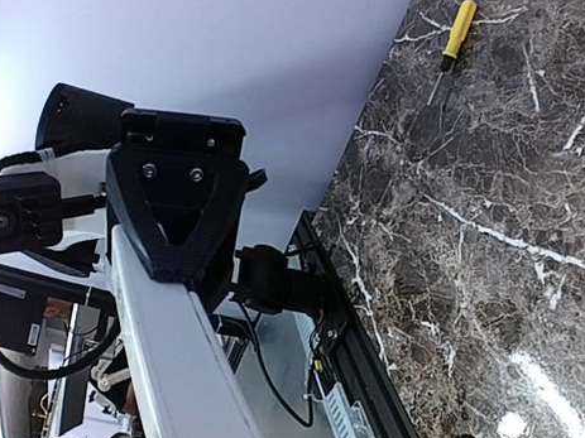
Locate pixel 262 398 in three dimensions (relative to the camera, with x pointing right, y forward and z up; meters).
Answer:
(-0.058, 0.769, -0.338)

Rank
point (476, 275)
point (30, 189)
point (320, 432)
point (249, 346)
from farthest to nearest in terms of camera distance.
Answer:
point (249, 346)
point (320, 432)
point (476, 275)
point (30, 189)

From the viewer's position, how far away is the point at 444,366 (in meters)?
0.381

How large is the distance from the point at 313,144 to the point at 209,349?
65.7 cm

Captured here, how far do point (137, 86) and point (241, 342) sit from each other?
23.34 inches

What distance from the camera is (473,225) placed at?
39.9 cm

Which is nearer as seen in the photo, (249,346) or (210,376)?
(210,376)

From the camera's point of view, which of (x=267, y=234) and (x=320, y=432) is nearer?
(x=320, y=432)

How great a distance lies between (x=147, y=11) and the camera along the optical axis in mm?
593

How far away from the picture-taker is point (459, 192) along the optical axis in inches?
16.98

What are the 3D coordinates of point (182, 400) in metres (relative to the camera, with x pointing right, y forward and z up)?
(-0.026, 0.095, -0.043)

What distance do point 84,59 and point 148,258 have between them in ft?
1.976

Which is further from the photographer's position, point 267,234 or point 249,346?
point 249,346

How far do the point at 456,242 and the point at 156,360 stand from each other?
0.370 m

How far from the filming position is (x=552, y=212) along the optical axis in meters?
0.311

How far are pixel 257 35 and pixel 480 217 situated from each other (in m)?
0.448

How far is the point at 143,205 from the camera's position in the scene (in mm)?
164

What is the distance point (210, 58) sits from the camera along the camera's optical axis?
2.120 feet

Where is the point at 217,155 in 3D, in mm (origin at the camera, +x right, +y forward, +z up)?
(-35, 201, 30)

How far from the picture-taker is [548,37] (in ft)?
1.135

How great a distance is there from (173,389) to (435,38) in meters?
0.574

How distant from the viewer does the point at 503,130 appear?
0.388 m

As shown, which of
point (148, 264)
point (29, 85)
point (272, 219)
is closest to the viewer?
point (148, 264)
